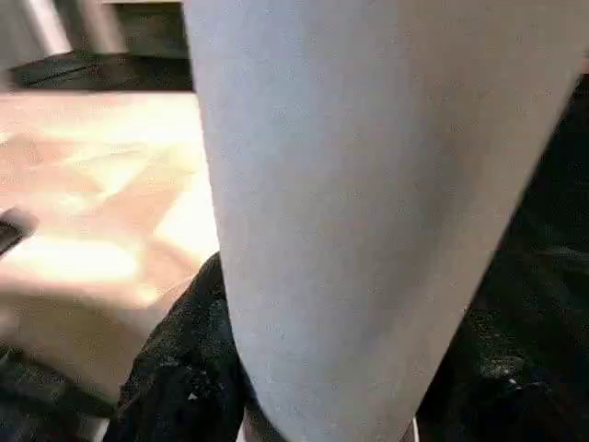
The spot at (547, 203) appears at a camera distance of 0.30m.
Depth comparison of the spot at (100, 417) and the spot at (518, 225): the farther is the spot at (518, 225).
The distance separating the spot at (518, 225) and the spot at (100, 417) is roughly 0.31m.
